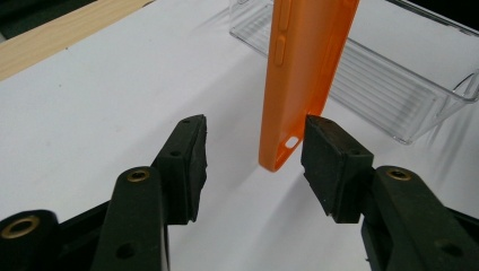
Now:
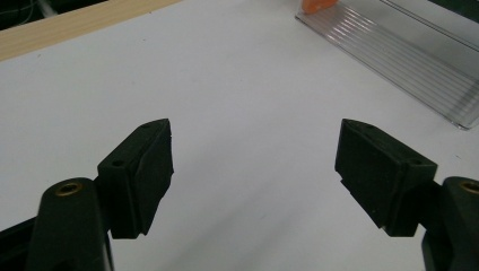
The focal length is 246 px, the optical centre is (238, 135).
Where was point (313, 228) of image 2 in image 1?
out of view
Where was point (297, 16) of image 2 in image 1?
[231, 31]
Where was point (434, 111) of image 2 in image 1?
[377, 126]
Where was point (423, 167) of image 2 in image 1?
on the gripper
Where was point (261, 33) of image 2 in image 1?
[193, 57]
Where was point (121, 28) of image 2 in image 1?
[32, 74]
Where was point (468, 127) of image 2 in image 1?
[409, 140]
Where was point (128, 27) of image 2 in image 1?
[40, 71]
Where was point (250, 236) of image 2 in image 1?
out of view
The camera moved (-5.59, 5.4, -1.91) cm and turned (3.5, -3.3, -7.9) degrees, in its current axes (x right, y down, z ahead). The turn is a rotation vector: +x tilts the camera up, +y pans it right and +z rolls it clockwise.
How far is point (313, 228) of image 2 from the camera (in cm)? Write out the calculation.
Match in image 1: out of view, so can't triangulate
Estimated depth ≈ 18.8 cm
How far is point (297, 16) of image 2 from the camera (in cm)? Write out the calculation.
Match in image 1: (231, 31)
Lens distortion: small
With the camera's turn undone = (231, 31) rotated by (-3.5, 3.3, 7.9) degrees = (258, 49)
Shift in x = 258 − 297 = -39 px
Pixels from centre = 258 − 238 = 20 px
Depth = (focal length × move right − pixels from centre × move ahead) / shift = (246 × (-5.59) − 20 × (-1.91)) / (-39) = (-1375.14 − (-38.2)) / (-39) = -1336.94 / (-39) = 34.3 cm
